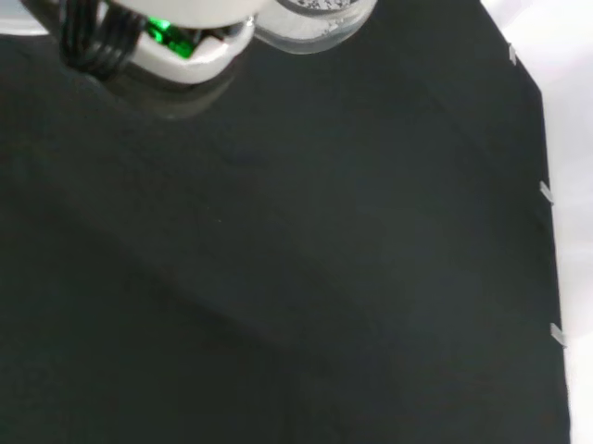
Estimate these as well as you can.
From the camera, point (269, 81) is more distant than point (32, 328) by 197 mm.
Measured in 3D, the distance from point (269, 81) to point (8, 137) is 231 mm.
Point (440, 170) and point (346, 178) differ in depth, and the closer of them is point (346, 178).
Between point (8, 137) and point (407, 343), the one lying at greater depth is point (407, 343).
Straight-line distance, point (407, 343) to point (353, 264): 95 mm.
The Euclidean distance from point (32, 328) to point (440, 170) measures 506 mm.
The distance from the camera to point (353, 264) is 493 mm.
